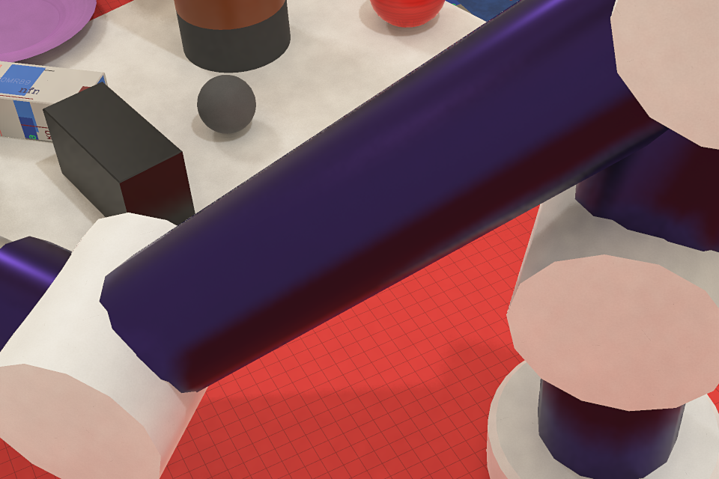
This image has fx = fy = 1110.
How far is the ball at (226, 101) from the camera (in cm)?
80.4
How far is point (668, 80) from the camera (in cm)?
36.7
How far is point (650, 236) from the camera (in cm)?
43.4
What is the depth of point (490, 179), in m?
0.409
